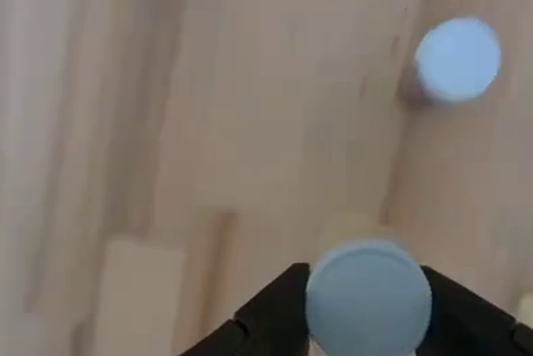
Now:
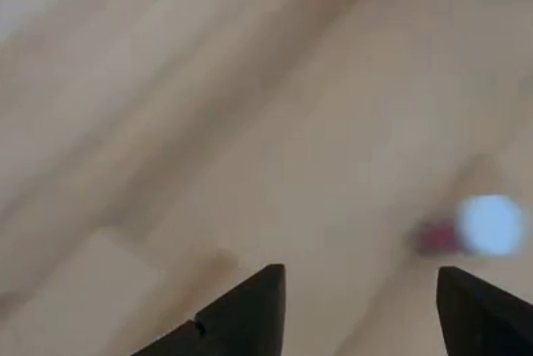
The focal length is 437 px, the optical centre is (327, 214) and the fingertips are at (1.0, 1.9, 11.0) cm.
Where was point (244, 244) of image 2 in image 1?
[240, 193]
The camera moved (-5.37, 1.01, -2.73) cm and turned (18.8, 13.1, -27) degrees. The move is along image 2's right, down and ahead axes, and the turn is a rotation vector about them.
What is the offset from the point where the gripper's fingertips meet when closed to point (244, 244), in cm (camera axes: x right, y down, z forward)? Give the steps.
In image 1: (240, 193)
Lens distortion: small
Without the rotation = (240, 193) rotated by (-18.8, -13.1, 27) degrees = (115, 271)
Shift in x = 115 − 244 = -129 px
Pixels from centre = 115 − 327 = -212 px
Depth = (focal length × move right − pixels from centre × move ahead) ÷ shift = (437 × (-5.37) − (-212) × (-2.73)) ÷ (-129) = (-2346.69 − 578.76) ÷ (-129) = -2925.45 ÷ (-129) = 22.7 cm
Right of the camera = (x − centre x) × depth ÷ focal length = (244 − 327) × 22.7 ÷ 437 = -4.3 cm
Down from the camera = (y − centre y) × depth ÷ focal length = (244 − 214) × 22.7 ÷ 437 = 1.6 cm
From the fingertips = (right, down, depth) − fingertips = (-4.3, 1.6, 22.7) − (1.0, 1.9, 11.0) = (-5.3, -0.3, 11.7) cm
Would the fingertips close on that exact spot? no
